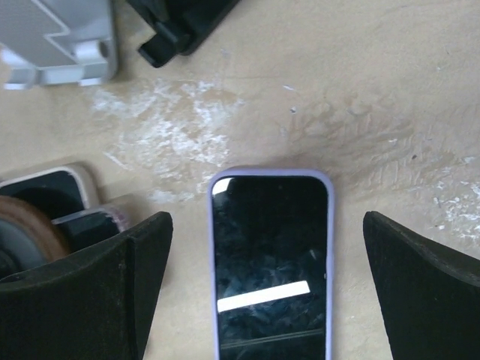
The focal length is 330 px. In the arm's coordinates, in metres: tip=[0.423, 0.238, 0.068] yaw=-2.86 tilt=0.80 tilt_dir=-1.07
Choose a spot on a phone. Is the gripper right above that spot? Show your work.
Phone: at (270, 204)
Going straight down, the gripper lands at: (283, 203)
Gap right in the picture ≈ -0.008 m
Gap up in the picture ≈ -0.002 m
Picture right, in the arm's axes = (cos(yaw), sin(yaw)) = (cos(-2.86), sin(-2.86)) = (-0.961, -0.278)
Picture up, in the arm's axes = (-sin(yaw), cos(yaw)) = (0.278, -0.961)
Move = gap right × picture right + gap up × picture up = -0.008 × (-0.961, -0.278) + (-0.002) × (0.278, -0.961) = (0.007, 0.004) m
Target = tip + move = (0.423, 0.238) + (0.007, 0.004) = (0.430, 0.242) m
Distance to move = √(0.007² + 0.004²) = 0.008 m
Lined up (within 0.02 m)? 0.008 < 0.02, so yes
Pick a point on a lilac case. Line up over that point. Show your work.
Lilac case: at (237, 172)
Going straight down, the gripper lands at: (283, 203)
Gap right in the picture ≈ -0.027 m
Gap up in the picture ≈ 0.017 m
Picture right, in the arm's axes = (cos(yaw), sin(yaw)) = (cos(-2.86), sin(-2.86)) = (-0.961, -0.278)
Picture up, in the arm's axes = (-sin(yaw), cos(yaw)) = (0.278, -0.961)
Move = gap right × picture right + gap up × picture up = -0.027 × (-0.961, -0.278) + 0.017 × (0.278, -0.961) = (0.031, -0.009) m
Target = tip + move = (0.423, 0.238) + (0.031, -0.009) = (0.454, 0.229) m
Distance to move = √(0.031² + (-0.009)²) = 0.032 m
Lined up before the move (within 0.02 m)? 0.032 ≥ 0.02, so no
